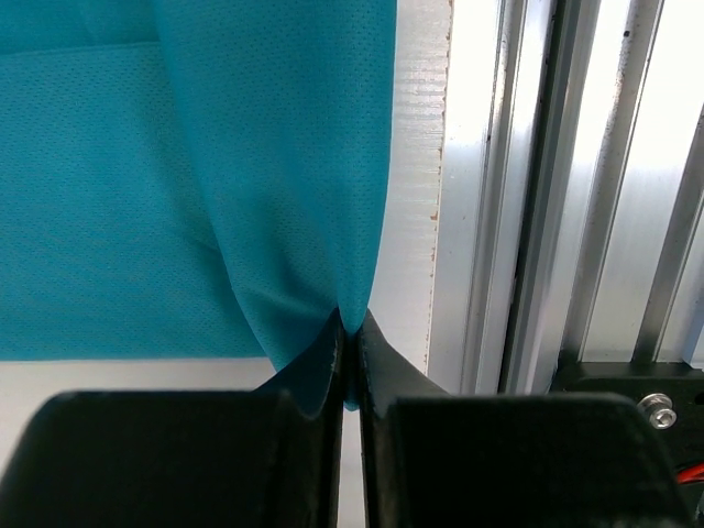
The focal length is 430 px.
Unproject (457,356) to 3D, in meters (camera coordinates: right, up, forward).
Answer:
(0.046, -0.044, 0.193)

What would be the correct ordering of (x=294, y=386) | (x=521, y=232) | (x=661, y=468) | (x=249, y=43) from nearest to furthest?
(x=661, y=468), (x=294, y=386), (x=249, y=43), (x=521, y=232)

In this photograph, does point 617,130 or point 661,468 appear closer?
point 661,468

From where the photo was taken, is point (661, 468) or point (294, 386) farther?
point (294, 386)

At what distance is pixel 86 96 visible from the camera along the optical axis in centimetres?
14.1

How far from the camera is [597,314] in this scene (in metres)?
0.167

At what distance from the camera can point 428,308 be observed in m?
0.168

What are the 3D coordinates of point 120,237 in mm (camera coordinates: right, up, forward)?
(-85, 8, 159)

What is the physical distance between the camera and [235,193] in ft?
0.477

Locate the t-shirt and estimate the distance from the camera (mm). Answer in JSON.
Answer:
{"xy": [165, 198], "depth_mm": 154}

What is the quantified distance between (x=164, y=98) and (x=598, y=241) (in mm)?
158

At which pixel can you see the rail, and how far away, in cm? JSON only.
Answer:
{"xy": [528, 198], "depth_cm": 17.3}

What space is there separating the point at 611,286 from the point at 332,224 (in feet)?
0.354

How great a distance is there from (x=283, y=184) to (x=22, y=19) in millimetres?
88

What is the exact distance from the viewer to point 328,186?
0.142 metres

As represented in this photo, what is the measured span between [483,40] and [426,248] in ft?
0.237

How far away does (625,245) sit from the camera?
0.157 m

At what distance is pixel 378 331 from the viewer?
125mm

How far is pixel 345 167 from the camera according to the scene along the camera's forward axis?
0.139m
